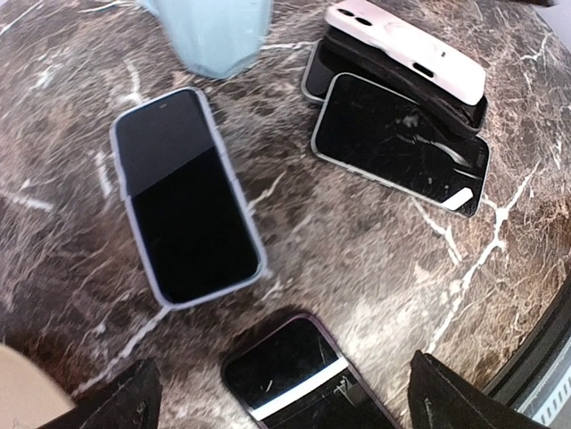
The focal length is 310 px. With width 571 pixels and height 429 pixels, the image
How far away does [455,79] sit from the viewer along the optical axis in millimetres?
203

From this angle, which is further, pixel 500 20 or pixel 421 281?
pixel 500 20

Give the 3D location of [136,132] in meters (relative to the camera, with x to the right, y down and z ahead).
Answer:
(-0.103, -0.061, 0.203)

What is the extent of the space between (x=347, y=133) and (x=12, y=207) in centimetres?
28.2

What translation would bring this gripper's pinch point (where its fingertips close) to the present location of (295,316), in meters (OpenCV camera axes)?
(0.009, 0.009, 0.092)

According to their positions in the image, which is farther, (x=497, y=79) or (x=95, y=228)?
(x=497, y=79)

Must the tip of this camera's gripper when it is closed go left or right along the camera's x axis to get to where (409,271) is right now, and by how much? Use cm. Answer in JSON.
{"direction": "right", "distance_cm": 9.4}

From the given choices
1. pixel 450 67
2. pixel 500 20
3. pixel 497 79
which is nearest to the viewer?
pixel 450 67

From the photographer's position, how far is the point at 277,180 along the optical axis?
0.214 metres

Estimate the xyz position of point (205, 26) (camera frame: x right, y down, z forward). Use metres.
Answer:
(-0.043, -0.113, 0.156)

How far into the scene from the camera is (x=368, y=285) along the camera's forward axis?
0.203 metres

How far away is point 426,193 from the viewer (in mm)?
211

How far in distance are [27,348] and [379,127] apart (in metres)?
0.327

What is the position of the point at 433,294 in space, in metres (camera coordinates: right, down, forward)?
(0.116, 0.059, 0.205)

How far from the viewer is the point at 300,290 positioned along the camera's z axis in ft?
0.655

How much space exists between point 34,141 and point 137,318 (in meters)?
0.183

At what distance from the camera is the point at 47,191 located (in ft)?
0.654

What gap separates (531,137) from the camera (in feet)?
0.806

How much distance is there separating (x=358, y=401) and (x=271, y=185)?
0.534 feet

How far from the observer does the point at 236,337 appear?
0.190 meters

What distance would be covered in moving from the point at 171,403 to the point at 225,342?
0.062 metres

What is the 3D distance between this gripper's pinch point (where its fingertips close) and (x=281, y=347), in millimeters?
93

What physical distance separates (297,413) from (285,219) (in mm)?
133

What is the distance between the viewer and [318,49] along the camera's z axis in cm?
23.0

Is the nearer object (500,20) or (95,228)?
(95,228)

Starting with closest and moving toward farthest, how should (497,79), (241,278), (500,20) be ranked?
1. (241,278)
2. (497,79)
3. (500,20)

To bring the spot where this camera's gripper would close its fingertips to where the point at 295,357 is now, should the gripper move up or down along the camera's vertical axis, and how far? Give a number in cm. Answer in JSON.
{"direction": "down", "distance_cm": 3.6}
